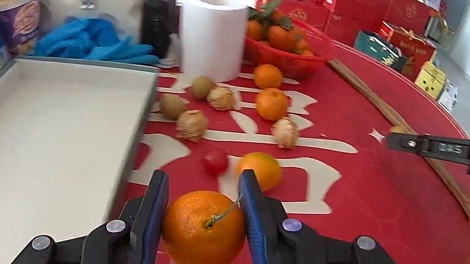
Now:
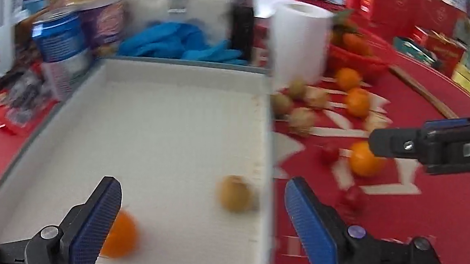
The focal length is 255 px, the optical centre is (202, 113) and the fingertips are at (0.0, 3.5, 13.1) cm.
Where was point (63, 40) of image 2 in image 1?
out of view
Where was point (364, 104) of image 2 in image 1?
[275, 105]
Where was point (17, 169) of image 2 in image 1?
out of view
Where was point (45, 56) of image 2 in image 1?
out of view
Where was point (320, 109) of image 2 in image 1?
[225, 110]
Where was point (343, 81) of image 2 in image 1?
[259, 79]
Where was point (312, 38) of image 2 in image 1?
[222, 32]
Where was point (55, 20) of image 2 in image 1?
out of view
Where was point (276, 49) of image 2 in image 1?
[184, 44]
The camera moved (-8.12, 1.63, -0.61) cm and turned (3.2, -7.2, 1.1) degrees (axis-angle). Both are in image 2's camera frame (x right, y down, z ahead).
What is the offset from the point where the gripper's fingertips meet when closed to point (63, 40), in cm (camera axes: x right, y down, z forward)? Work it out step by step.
Same point in image 1: out of view, so can't triangulate
Estimated depth ~ 24.5 cm
Right of the camera ~ -15.4 cm
Down from the camera ~ -8.1 cm
Offset = (right, down, depth) - fingertips = (-15.4, -8.1, 24.5) - (0.0, 3.5, 13.1) = (-15.4, -11.6, 11.4) cm
Between the fingers? no
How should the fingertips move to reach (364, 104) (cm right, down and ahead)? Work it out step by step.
Same point in image 1: (275, 105)
Lens distortion: too large to triangulate
Estimated depth ~ 25.5 cm
Right of the camera ~ 19.0 cm
Down from the camera ~ -1.1 cm
Offset = (right, down, depth) - fingertips = (19.0, -1.1, 25.5) - (0.0, 3.5, 13.1) = (19.0, -4.6, 12.4) cm
Between the fingers? no
